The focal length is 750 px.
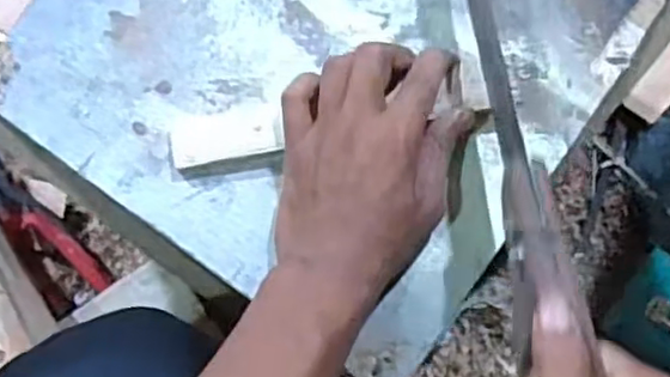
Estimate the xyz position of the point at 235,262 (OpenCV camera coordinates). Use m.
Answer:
(-0.058, 0.044, 0.429)

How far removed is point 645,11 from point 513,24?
0.08 metres

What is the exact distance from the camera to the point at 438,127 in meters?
0.41

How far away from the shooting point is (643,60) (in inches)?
18.49

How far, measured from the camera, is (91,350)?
39.4 cm

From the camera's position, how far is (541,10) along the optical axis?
0.45 meters

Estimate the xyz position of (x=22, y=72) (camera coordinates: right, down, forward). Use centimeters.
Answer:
(-18.7, -6.8, 44.8)

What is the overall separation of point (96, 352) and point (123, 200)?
9.0cm

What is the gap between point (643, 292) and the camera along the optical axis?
582mm

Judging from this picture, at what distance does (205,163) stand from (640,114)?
14.41 inches

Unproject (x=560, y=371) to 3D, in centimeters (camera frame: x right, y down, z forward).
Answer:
(9.2, 7.6, 31.0)

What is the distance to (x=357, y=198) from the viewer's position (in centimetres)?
37.9

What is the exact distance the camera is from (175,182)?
435mm

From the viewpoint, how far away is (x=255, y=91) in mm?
444

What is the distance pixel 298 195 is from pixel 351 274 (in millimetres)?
58

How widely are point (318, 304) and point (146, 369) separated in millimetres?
113

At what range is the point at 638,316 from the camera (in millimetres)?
580
